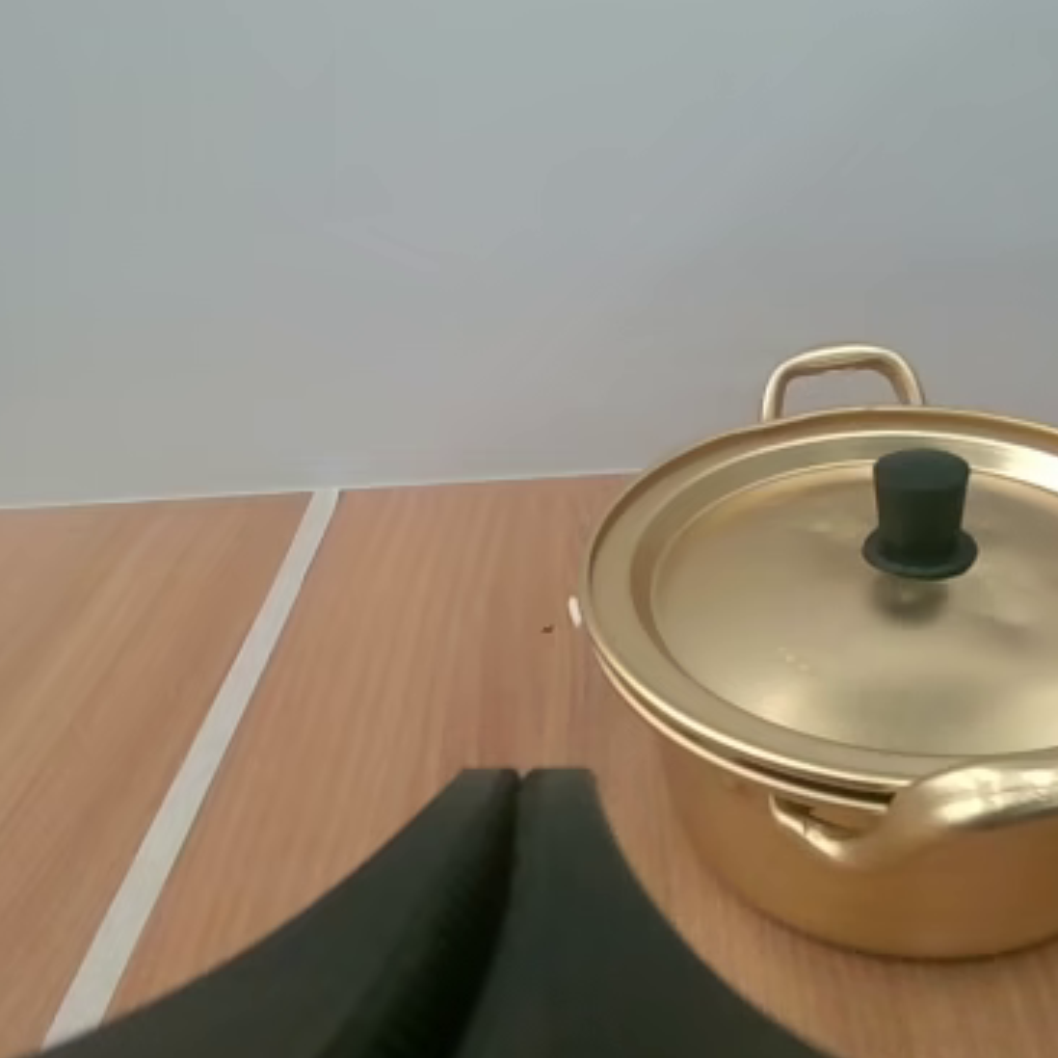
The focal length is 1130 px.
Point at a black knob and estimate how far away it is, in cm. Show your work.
Pixel: (917, 539)
Opposite edges: (920, 449), (920, 579)
Apparent size = 579 - 449 = 130 px
Real size ≈ 3.2 cm
Distance = focal length × real size / apparent size = 1130 × 3.2 / 130 = 27.8 cm
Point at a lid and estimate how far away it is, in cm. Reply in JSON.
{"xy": [859, 596], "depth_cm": 27.0}
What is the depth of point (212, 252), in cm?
44.7
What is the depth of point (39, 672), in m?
0.40
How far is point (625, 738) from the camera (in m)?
0.35
